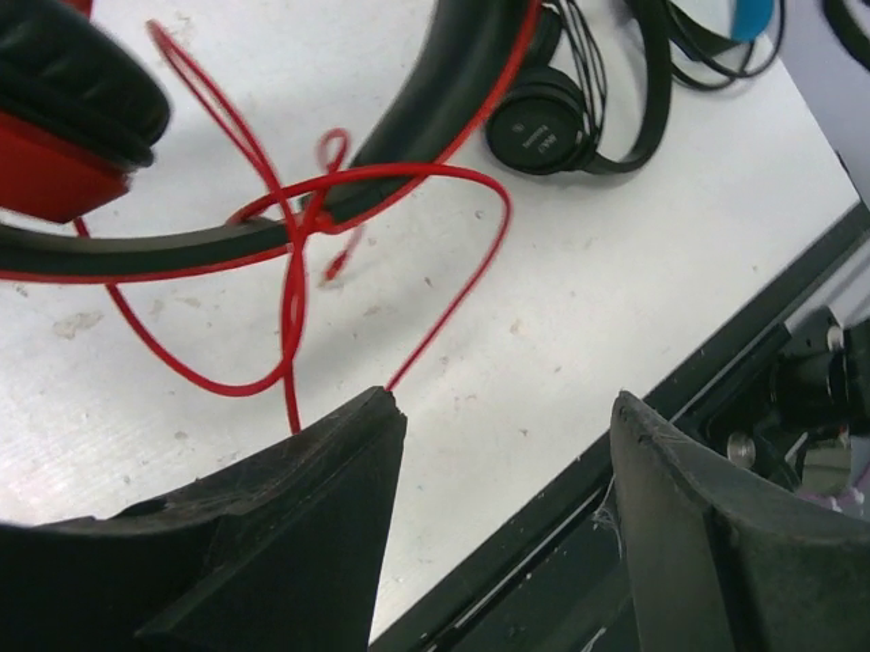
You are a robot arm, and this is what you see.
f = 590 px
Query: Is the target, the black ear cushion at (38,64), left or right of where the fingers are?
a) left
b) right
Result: a) left
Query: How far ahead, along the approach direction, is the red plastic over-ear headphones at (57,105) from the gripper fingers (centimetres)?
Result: 1.2 cm
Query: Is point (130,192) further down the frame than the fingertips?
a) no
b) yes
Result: a) no
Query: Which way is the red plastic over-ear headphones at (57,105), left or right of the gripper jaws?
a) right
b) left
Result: b) left
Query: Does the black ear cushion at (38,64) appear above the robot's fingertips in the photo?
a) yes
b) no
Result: a) yes
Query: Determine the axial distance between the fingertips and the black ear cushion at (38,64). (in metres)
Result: 0.013 m
